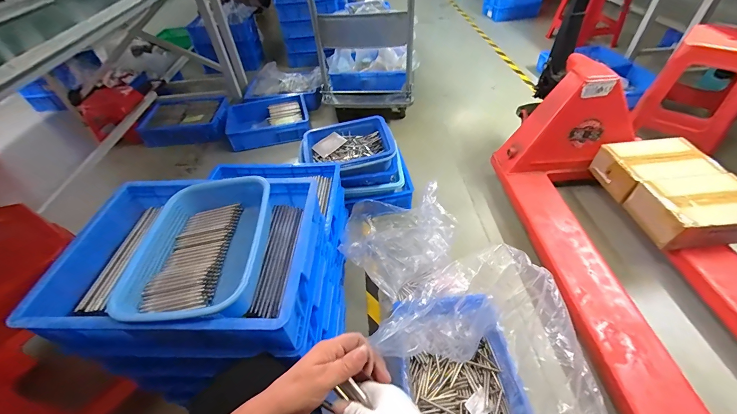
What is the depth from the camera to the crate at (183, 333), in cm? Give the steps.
Edge pixels: (7, 318), (310, 314)
Real span parallel to the image plane ≈ 53.4 cm
Span in pixels = √((310 - 7)² + (318 - 314)²) = 303 px
Focal length ≈ 320 px
Depth = focal length × real span / span in pixels = 320 × 53.4 / 303 = 56.4 cm
